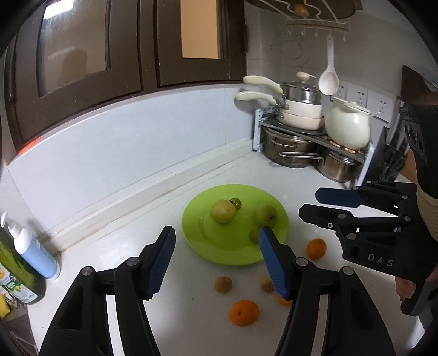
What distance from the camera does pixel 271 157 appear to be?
0.568 metres

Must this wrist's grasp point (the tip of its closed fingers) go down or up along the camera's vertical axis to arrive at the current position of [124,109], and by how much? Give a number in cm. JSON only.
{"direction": "up", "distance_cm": 19.2}

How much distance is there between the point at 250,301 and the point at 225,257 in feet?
0.307

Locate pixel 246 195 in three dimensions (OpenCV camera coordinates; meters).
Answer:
(0.073, 0.023, 0.408)

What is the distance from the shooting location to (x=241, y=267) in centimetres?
27.0

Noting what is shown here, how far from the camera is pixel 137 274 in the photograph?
6.7cm

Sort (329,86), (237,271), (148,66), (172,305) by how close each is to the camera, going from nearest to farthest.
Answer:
(172,305) < (237,271) < (148,66) < (329,86)

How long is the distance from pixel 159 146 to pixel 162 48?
0.887 feet

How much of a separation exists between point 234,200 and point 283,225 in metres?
0.122

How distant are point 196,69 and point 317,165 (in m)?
0.510

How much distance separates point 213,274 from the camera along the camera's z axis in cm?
26.1

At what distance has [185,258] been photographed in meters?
0.288

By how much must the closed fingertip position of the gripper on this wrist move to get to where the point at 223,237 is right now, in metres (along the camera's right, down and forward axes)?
(0.014, 0.067, 0.190)

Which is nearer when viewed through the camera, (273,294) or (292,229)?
(273,294)

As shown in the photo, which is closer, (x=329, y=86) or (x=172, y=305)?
(x=172, y=305)

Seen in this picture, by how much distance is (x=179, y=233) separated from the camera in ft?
1.100

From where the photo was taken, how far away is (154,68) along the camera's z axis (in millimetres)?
332

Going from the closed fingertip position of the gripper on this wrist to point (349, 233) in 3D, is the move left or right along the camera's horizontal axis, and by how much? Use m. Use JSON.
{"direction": "right", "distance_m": 0.091}

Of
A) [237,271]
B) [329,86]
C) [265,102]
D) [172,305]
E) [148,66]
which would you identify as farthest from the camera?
[265,102]

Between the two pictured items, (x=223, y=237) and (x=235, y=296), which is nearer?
(x=235, y=296)

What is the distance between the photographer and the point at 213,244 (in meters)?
0.302

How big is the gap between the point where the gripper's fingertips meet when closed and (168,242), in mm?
43

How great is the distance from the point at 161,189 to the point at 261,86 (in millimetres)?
502

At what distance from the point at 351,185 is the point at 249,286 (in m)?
0.486

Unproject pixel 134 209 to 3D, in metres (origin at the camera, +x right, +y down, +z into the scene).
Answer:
(-0.209, 0.061, 0.388)

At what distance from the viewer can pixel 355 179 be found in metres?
0.433

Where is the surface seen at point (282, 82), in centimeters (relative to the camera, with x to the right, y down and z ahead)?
(21.8, -34.3, 45.3)
